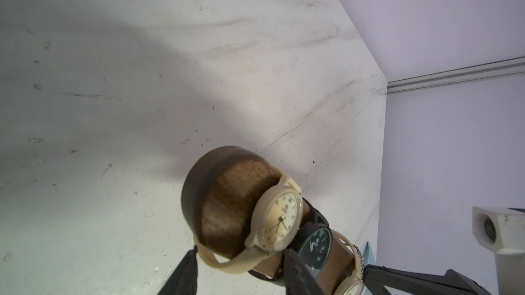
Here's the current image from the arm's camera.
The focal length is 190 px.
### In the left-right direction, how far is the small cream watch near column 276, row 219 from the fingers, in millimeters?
15 mm to the right

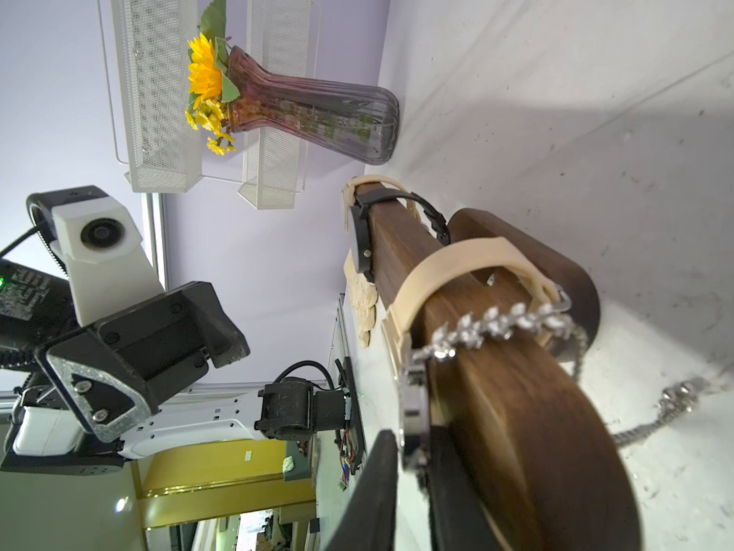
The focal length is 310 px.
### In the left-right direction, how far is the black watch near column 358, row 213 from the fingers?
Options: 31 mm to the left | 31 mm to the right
31 mm to the left

